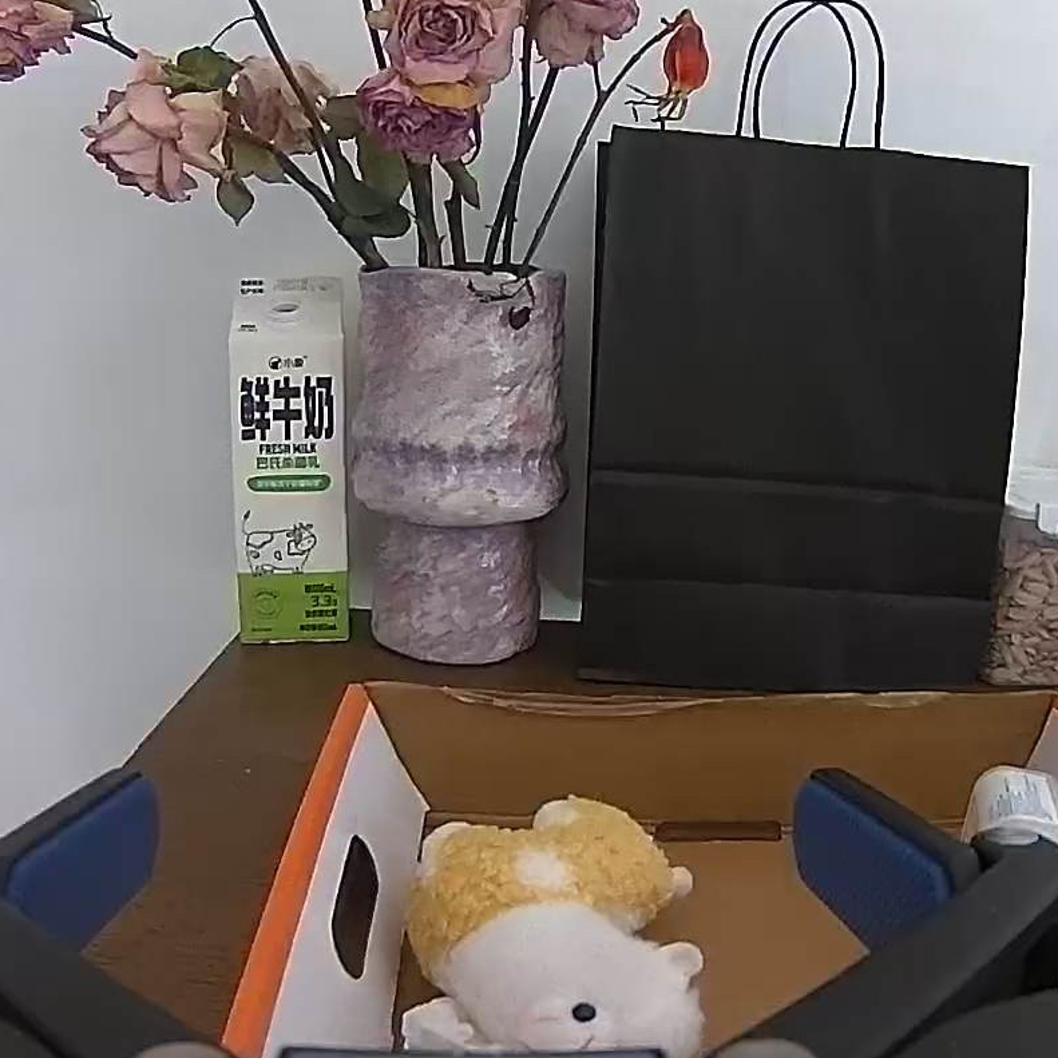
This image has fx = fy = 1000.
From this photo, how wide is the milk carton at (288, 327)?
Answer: 68 millimetres.
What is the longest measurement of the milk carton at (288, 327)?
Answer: 232 millimetres.
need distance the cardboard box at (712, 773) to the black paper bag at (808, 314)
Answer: 273 millimetres.
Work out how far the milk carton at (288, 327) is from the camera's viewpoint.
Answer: 596 millimetres.
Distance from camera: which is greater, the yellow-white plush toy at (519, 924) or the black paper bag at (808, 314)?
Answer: The black paper bag.
